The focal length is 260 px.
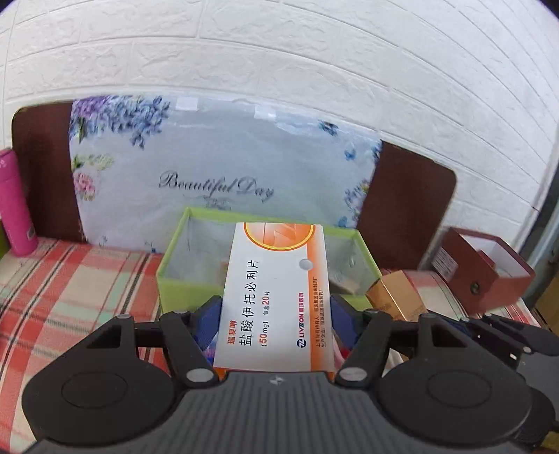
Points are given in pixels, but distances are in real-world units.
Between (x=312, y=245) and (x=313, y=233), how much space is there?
0.011 meters

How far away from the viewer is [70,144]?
28.3 cm

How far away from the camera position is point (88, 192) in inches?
13.09

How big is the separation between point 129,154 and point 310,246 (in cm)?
30.2

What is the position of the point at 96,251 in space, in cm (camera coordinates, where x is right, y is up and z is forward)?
(-31.2, -2.6, 37.2)

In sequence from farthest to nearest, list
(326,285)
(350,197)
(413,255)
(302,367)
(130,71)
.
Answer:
(413,255), (350,197), (130,71), (326,285), (302,367)

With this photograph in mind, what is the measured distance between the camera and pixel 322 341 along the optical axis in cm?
12.6

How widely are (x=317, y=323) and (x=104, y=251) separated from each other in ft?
1.328

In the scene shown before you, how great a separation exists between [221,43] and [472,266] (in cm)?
59.5

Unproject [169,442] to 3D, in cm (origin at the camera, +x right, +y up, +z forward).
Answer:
(-2.1, -4.1, 3.6)

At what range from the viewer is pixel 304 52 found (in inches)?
11.68

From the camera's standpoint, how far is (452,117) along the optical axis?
14.47 inches

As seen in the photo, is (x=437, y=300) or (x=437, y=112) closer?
(x=437, y=112)

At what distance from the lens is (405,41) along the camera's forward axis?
11.33 inches

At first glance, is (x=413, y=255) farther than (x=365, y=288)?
Yes

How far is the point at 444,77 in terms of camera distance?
0.324 metres

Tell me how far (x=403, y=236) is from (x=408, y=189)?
0.104m

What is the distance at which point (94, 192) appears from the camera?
0.335 m

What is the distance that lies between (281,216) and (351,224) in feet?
0.413

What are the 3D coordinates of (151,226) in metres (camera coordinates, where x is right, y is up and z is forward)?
(-0.202, 0.016, 0.389)

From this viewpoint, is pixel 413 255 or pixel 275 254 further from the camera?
pixel 413 255

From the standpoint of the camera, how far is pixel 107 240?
39.0 cm

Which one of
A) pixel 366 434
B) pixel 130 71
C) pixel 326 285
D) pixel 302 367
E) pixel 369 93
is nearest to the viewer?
pixel 366 434
